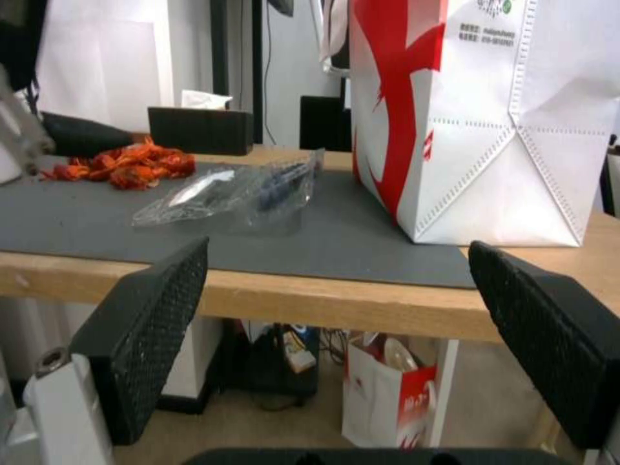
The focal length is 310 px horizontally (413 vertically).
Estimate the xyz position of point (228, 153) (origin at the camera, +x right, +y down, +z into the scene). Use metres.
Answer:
(-0.200, -0.148, 0.751)

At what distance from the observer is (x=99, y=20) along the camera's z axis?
0.839m

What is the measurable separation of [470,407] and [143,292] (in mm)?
1421

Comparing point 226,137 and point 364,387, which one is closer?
point 226,137

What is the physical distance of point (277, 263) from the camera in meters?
0.286

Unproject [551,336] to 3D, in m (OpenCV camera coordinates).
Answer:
(0.062, 0.019, 0.080)

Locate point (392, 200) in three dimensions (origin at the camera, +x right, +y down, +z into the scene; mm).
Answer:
(94, -31, 368)

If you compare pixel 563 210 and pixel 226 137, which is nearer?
pixel 563 210

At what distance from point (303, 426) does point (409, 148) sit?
1012 mm

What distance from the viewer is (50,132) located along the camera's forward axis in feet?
0.683

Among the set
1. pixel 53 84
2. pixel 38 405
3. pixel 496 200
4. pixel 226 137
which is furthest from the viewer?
pixel 53 84

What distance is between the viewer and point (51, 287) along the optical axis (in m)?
0.264

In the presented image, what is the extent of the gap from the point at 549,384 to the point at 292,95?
297.5cm

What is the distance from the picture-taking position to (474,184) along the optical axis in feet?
1.059

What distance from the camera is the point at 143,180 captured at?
468 millimetres

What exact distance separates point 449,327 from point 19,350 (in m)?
1.475

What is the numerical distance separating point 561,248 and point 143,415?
419 millimetres

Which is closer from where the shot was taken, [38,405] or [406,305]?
[38,405]

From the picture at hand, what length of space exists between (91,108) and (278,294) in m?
0.949

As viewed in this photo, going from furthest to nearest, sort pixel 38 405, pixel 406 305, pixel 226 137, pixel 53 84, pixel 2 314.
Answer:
1. pixel 2 314
2. pixel 53 84
3. pixel 226 137
4. pixel 406 305
5. pixel 38 405

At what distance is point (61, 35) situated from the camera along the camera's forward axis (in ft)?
2.814

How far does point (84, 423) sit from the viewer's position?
2.22 inches

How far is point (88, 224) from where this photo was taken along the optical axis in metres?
0.338
